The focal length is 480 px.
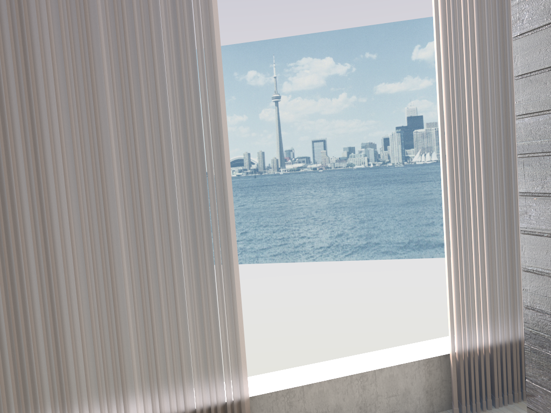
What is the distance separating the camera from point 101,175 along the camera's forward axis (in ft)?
5.32

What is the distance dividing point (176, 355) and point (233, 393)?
27cm

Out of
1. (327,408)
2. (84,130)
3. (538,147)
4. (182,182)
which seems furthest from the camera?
(327,408)

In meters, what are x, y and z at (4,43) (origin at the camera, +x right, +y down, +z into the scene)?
(-0.86, -0.52, 1.52)

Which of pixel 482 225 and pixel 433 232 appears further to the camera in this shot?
pixel 433 232

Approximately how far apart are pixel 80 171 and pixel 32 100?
27 centimetres

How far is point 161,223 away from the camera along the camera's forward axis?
1685mm

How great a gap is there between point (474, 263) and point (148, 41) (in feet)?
5.39

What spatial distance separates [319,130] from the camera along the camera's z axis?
101 ft

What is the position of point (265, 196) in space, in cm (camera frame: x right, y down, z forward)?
(-66, -70, 3186)

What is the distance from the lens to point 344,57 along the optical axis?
1182 inches

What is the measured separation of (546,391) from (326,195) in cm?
2957

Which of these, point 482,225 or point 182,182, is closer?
point 182,182

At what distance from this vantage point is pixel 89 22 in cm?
158

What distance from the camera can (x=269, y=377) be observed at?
2059 millimetres

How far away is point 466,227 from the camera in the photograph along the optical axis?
6.80 feet

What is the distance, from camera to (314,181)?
31073 mm

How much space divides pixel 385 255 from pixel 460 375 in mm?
29162

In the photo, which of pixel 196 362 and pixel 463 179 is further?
pixel 463 179

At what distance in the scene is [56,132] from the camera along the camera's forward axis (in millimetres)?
1589

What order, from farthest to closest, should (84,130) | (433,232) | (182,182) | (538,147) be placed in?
(433,232), (182,182), (84,130), (538,147)

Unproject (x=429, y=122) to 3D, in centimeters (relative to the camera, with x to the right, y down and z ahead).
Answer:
(945, -516, 2924)

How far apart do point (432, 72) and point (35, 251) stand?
30412 mm
